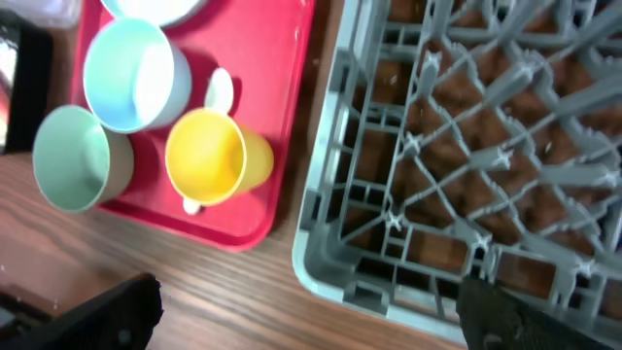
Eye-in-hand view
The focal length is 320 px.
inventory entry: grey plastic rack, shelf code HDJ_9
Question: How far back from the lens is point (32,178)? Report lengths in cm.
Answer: 43.7 centimetres

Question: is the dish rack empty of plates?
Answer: yes, no plates in it

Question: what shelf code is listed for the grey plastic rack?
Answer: shelf code HDJ_9

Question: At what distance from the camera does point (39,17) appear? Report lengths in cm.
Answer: 41.6 centimetres

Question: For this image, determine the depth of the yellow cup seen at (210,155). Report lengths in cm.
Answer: 30.2 centimetres

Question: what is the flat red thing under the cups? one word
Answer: tray

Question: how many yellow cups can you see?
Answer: there is one yellow cup.

